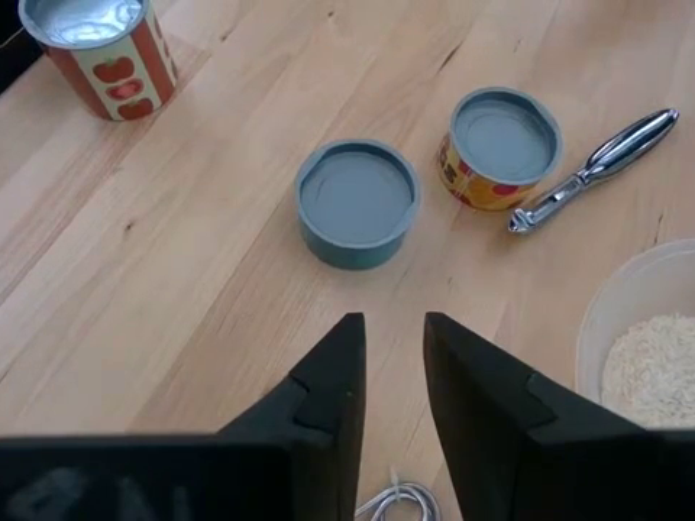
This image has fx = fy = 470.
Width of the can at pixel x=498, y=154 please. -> The can at pixel x=498, y=154 has a width of 59 millimeters.
